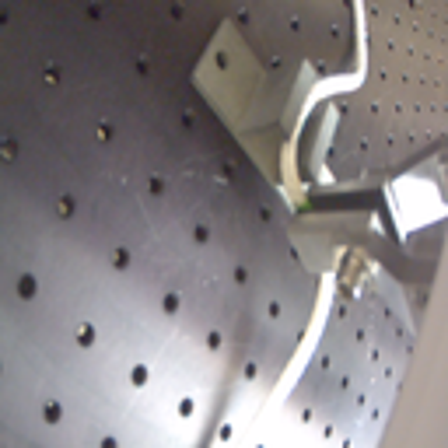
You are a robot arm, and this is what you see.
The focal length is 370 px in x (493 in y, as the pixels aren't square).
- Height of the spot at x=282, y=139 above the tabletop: 0.9 inches
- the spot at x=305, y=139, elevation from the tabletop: 0.8 inches
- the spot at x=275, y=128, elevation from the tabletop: 0.9 inches
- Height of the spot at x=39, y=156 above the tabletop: 0.0 inches
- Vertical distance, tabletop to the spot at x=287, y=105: 1.1 inches
